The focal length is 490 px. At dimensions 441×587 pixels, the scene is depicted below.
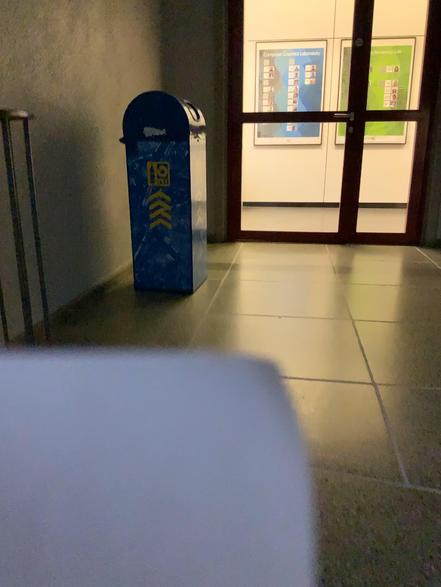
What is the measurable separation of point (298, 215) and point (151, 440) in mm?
3171

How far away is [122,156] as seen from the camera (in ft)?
10.2

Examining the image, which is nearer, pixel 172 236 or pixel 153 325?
pixel 153 325

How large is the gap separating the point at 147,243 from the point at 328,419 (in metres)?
1.60

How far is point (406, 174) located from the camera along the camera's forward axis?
161 inches

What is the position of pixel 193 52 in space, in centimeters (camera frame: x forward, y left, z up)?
(404, 22, 193)

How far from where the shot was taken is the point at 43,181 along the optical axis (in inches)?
83.3

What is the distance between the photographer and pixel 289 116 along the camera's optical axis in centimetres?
411

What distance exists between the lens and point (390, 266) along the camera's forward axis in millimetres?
3455

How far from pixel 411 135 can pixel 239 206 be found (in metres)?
1.53

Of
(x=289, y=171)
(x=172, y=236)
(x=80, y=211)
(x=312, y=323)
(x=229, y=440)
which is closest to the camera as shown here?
(x=229, y=440)

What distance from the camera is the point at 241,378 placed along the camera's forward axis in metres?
1.82

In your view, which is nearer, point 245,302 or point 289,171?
point 245,302

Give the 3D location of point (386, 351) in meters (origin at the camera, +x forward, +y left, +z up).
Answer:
(2.04, -0.69, -0.27)

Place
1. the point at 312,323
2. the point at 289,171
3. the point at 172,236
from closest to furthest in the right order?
the point at 312,323, the point at 172,236, the point at 289,171

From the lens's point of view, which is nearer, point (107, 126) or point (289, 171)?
point (107, 126)

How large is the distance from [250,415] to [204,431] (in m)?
0.16

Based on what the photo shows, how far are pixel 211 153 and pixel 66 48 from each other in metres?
2.01

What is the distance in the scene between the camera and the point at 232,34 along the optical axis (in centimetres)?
400

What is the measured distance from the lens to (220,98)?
13.6ft

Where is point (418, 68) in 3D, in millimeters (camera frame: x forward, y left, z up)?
(3855, -1562, 1720)

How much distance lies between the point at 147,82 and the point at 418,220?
245 centimetres

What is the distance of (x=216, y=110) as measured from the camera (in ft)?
13.7
